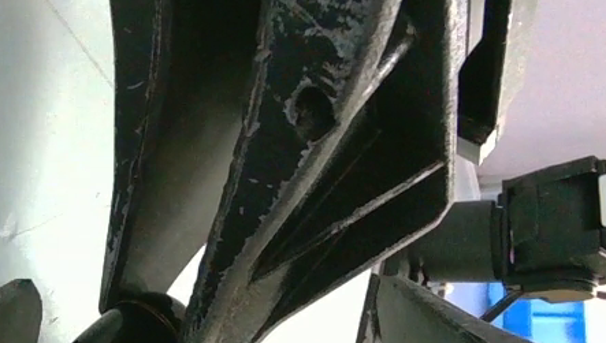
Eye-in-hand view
Along the camera's viewing axis, the spot at (601, 110) is 73.1 cm out.
Along the camera's viewing axis, the spot at (47, 342) is 15.2 cm out.
Along the camera's viewing axis, the spot at (173, 145) is 12.7 cm out.
Along the camera's viewing axis, the spot at (319, 234) is 12.6 cm out.
Along the camera's viewing axis, the spot at (66, 90) is 16.9 cm out.
Along the camera's viewing axis, the spot at (107, 163) is 18.2 cm out.
